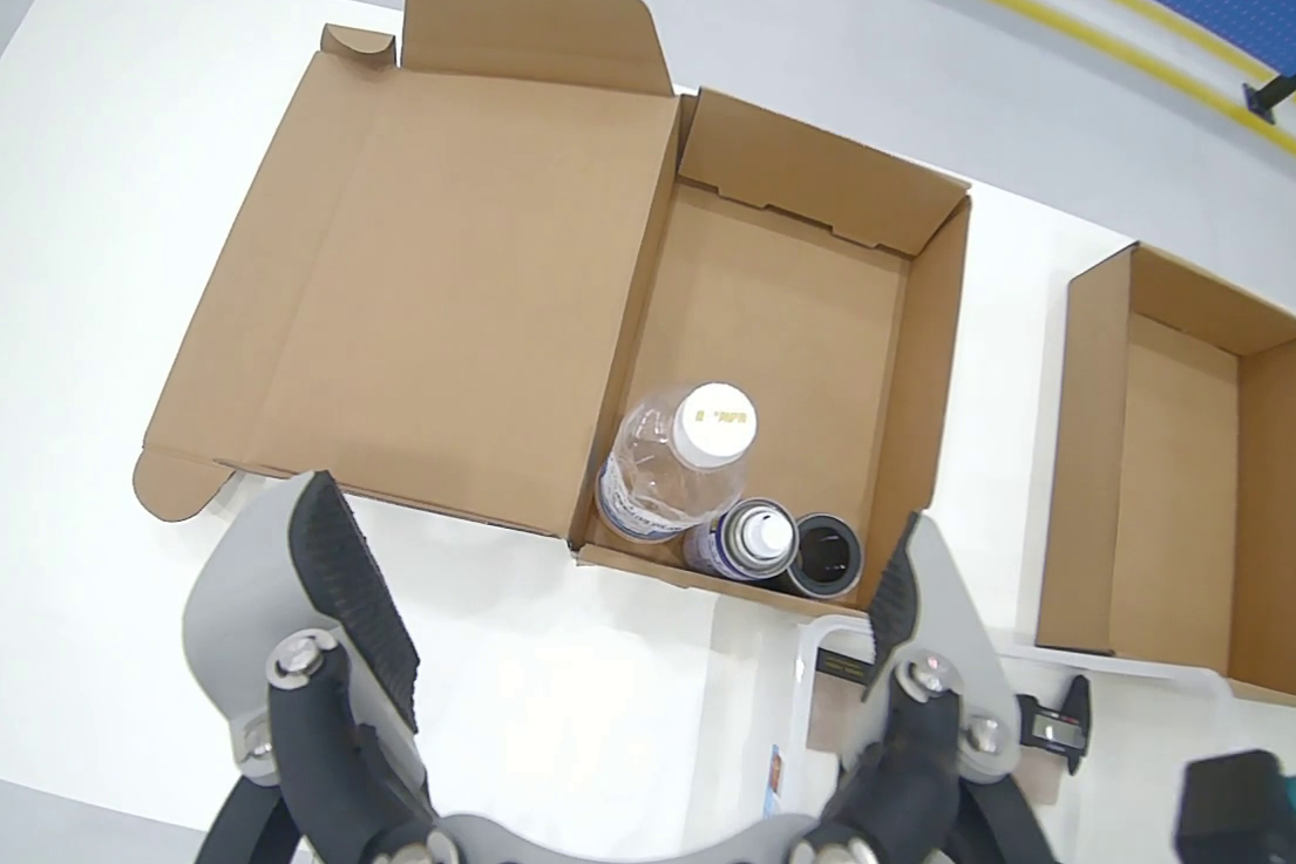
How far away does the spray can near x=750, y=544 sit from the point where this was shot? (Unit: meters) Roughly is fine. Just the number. 0.30
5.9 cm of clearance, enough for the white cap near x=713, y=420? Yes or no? Yes
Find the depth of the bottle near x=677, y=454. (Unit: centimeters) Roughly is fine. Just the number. 23
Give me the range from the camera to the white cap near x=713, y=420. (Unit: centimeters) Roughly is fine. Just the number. 21
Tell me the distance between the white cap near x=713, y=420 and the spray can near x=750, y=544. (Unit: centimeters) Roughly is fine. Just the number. 11
